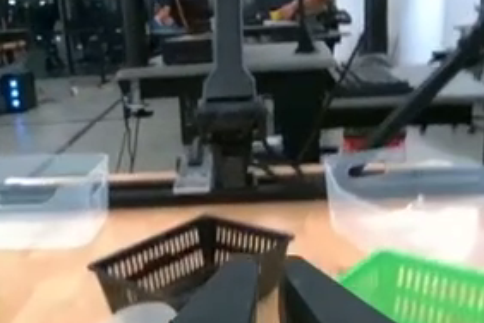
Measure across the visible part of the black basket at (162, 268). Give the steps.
Physical span ≈ 17.3 cm
Opposite edges: (98, 277), (286, 247)
Span in the image = sqrt((286 - 98)^2 + (277 - 247)^2) = 190 px
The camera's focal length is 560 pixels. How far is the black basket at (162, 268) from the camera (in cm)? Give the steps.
Depth = focal length * physical span / span in the image = 560 * 17.3 / 190 = 51.0 cm
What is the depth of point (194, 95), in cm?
111.7
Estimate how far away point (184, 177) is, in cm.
81.7
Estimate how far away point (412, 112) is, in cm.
75.5
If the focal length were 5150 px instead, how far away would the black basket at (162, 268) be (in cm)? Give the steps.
Depth = focal length * physical span / span in the image = 5150 * 17.3 / 190 = 468.9 cm
